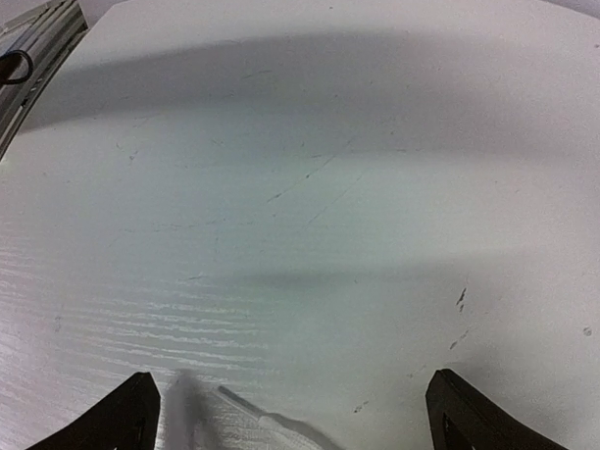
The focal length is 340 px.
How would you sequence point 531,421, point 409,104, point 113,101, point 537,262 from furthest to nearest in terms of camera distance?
point 113,101 → point 409,104 → point 537,262 → point 531,421

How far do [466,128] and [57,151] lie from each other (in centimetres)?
23.4

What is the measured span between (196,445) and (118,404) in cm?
3.7

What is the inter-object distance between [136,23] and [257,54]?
15.4 centimetres

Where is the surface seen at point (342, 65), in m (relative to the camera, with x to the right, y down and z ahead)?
(0.025, -0.094, 0.183)

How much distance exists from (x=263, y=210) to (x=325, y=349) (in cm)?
6.0

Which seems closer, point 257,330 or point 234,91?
point 257,330

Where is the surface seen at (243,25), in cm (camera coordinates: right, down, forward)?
(-4.1, -14.7, 21.7)

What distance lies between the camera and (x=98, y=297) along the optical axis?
0.393ft

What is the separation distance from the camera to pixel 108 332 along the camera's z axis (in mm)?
113

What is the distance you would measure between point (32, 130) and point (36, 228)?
3.86 inches

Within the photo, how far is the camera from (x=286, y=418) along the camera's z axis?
0.096 m

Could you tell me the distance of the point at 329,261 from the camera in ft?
0.404

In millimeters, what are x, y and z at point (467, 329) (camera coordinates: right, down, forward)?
(60, 37, 106)

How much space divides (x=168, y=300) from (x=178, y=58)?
16.8 centimetres

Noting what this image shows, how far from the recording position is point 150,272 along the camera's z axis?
12.5 cm

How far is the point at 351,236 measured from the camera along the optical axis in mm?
127

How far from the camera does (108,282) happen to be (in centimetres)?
12.3

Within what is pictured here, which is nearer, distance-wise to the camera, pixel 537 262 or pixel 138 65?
pixel 537 262

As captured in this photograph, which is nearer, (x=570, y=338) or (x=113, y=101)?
(x=570, y=338)

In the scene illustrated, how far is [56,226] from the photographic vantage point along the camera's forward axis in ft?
0.456

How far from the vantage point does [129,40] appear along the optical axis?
228mm

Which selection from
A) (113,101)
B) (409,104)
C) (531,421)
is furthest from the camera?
(113,101)
